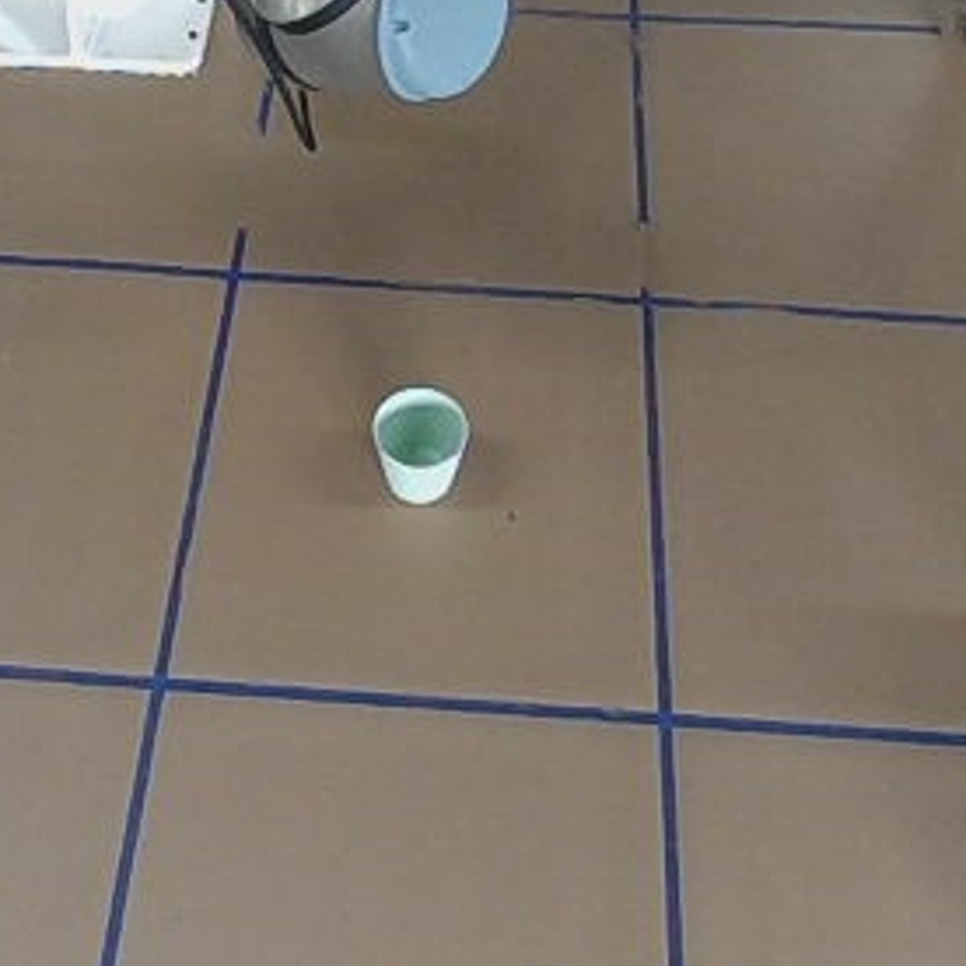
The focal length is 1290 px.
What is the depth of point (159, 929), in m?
0.922
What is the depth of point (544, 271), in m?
1.259
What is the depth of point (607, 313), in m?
1.230
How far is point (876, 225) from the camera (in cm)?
129.5
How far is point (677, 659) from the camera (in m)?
1.032
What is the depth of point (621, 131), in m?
1.361
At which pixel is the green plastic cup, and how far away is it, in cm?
(421, 432), 112.6 cm
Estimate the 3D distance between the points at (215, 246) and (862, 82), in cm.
72.1
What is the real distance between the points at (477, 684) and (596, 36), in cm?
75.7
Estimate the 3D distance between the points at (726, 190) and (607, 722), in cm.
57.1
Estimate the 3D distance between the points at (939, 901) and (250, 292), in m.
0.761
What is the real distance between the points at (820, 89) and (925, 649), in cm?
63.1
